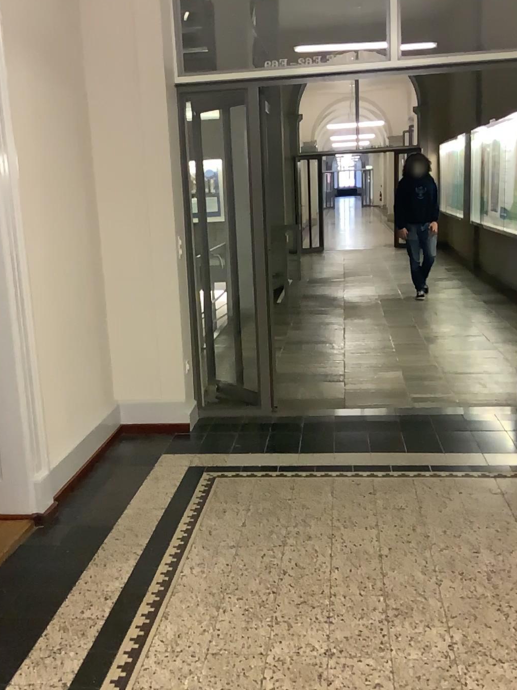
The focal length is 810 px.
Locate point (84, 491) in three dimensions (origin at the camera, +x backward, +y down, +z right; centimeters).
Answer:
(-412, 75, -89)

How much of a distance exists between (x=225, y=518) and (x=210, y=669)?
47.1 inches

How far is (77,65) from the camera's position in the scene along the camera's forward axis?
465 cm

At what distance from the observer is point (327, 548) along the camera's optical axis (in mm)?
3384

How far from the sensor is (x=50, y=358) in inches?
160

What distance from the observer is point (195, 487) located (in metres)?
4.12

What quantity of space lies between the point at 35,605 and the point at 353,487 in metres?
1.71

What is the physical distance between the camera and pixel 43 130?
4028 millimetres

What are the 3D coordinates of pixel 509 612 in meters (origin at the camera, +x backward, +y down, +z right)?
(-2.83, 0.93, 0.87)

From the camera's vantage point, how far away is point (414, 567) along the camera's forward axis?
318 cm

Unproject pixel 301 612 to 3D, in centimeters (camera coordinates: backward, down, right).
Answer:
(-288, 96, 15)

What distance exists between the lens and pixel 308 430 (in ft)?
16.1

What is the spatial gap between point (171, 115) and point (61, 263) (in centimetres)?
119

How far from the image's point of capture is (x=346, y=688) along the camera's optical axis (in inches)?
96.0

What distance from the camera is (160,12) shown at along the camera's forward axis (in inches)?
184

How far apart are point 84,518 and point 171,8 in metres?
2.97
